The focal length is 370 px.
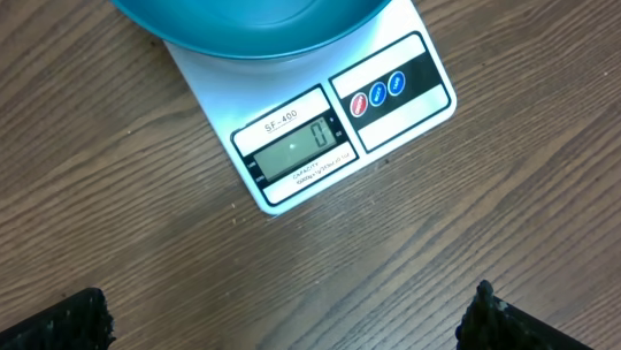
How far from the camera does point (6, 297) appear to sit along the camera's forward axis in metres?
0.24

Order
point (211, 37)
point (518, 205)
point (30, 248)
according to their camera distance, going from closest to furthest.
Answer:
point (211, 37), point (30, 248), point (518, 205)

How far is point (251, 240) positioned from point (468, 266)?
157 mm

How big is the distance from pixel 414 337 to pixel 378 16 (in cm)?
22.3

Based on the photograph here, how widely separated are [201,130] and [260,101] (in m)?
0.05

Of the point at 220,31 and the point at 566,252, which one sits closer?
the point at 220,31

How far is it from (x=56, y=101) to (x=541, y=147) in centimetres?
34.2

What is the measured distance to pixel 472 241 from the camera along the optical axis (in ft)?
0.90

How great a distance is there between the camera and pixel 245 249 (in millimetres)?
258

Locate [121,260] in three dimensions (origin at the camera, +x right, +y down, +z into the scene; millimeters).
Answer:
(-130, 59, 250)

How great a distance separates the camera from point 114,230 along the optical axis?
24.9 cm

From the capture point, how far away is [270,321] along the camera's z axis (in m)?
0.26

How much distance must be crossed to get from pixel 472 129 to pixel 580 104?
0.274ft

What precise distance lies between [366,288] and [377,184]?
0.07 meters

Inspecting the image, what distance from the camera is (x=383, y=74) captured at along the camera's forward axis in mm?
246

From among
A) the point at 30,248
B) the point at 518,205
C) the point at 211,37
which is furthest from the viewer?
the point at 518,205

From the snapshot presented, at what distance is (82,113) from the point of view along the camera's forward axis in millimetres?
246

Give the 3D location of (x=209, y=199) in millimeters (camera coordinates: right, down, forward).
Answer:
(-70, 17, 255)

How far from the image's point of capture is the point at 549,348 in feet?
0.23

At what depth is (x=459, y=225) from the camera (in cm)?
27.2

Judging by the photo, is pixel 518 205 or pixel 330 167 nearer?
pixel 330 167

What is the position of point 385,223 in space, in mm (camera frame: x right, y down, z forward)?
(53, 35, 267)

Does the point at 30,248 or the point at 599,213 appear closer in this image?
the point at 30,248
